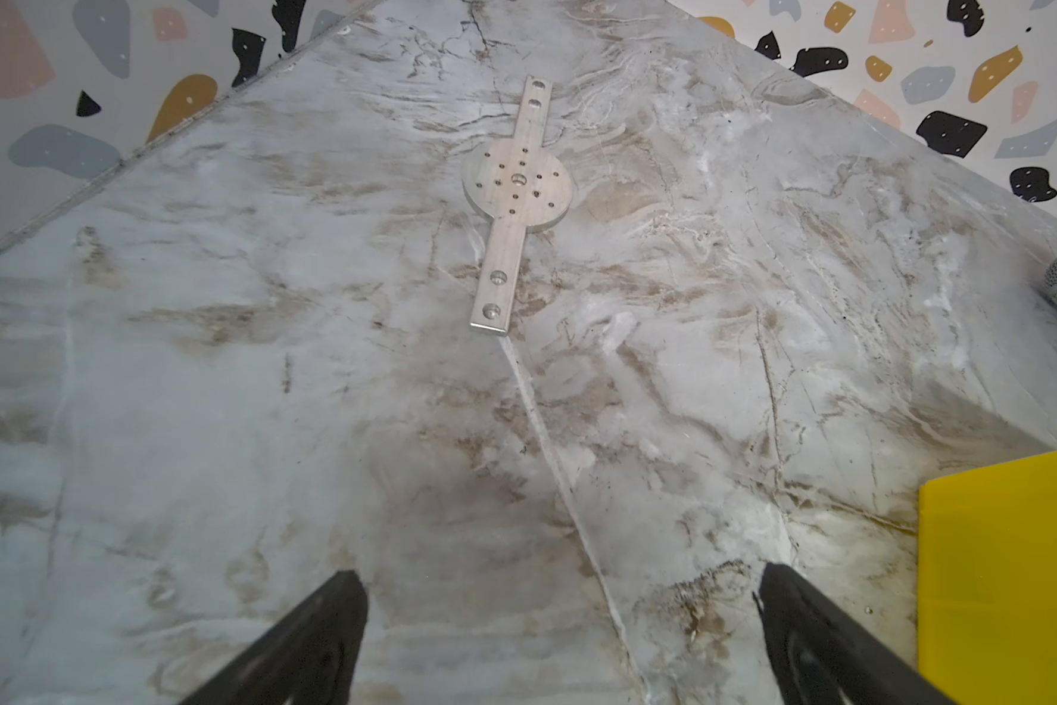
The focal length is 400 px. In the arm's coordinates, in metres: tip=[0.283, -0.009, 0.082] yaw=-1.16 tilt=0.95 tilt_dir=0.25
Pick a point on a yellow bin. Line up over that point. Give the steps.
Yellow bin: pixel (1030, 549)
Spot straight below the gripper: (519, 588)
Gap right in the image ≈ 0.198 m
Gap up in the image ≈ 0.012 m
Image right, in the arm's axes = (cos(yaw), sin(yaw)) = (cos(-1.16), sin(-1.16)) = (0.399, -0.917)
Image up, in the arm's axes = (-sin(yaw), cos(yaw)) = (0.917, 0.399)
Move = gap right × image right + gap up × image up = 0.198 × (0.399, -0.917) + 0.012 × (0.917, 0.399) = (0.090, -0.177) m
Target = tip + move = (0.283, -0.009) + (0.090, -0.177) = (0.373, -0.186) m
Distance to move = √(0.090² + (-0.177)²) = 0.199 m
Lined up already (within 0.02 m)? 0.199 ≥ 0.02, so no
